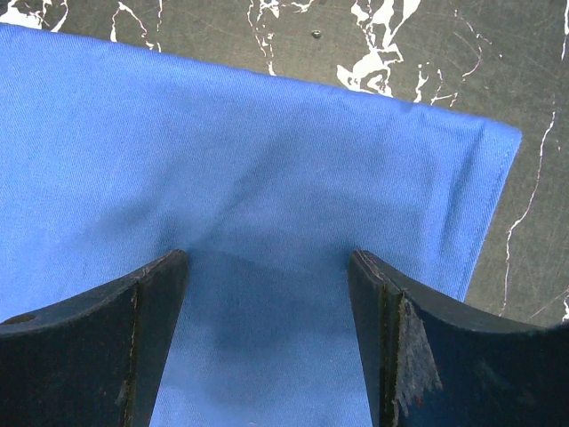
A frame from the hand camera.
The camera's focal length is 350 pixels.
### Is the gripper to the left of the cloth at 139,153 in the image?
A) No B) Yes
A

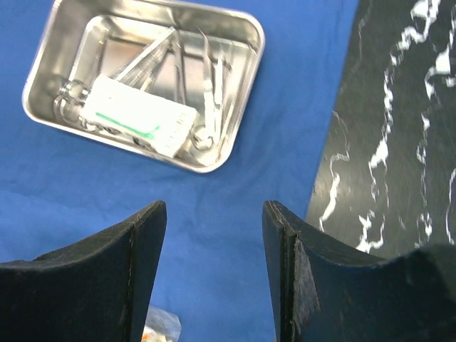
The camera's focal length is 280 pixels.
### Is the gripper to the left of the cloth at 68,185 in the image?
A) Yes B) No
B

